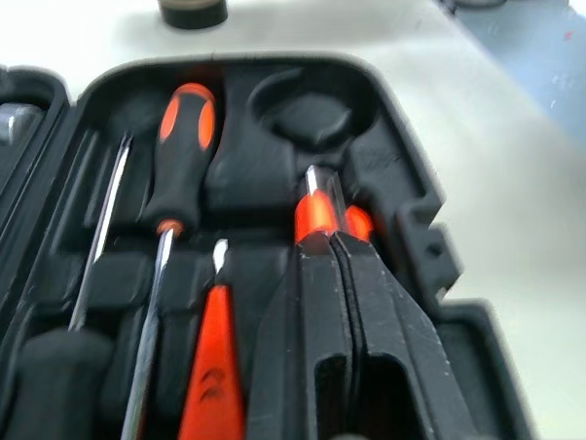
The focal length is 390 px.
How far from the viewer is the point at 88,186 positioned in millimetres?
155

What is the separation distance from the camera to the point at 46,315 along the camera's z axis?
11.6cm

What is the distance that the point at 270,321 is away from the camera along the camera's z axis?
0.208ft

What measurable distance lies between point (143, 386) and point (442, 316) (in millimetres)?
86

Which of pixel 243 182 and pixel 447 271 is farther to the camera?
pixel 243 182

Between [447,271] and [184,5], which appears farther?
[184,5]

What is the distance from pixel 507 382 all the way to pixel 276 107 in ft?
0.496

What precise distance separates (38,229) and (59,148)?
0.042 meters

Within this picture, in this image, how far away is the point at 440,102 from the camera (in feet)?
0.726

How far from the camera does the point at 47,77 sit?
18.7 centimetres

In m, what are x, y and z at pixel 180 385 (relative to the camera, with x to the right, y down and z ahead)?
(-0.031, 0.047, 0.106)

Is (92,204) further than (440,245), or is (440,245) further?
(92,204)

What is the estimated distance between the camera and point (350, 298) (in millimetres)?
66

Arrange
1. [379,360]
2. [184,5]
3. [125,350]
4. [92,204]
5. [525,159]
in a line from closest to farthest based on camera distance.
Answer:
[379,360] → [125,350] → [92,204] → [525,159] → [184,5]

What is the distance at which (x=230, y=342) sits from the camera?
111mm

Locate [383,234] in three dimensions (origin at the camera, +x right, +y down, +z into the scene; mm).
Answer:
(32, 5, 137)

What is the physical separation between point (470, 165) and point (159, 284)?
15.6 cm

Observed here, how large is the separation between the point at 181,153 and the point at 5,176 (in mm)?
65

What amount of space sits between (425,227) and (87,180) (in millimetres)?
133

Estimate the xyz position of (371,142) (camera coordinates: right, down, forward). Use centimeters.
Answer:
(3.3, -3.3, 16.3)

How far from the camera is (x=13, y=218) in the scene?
0.438 feet

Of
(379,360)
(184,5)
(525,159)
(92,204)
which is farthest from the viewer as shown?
(184,5)

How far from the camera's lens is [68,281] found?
0.400 feet
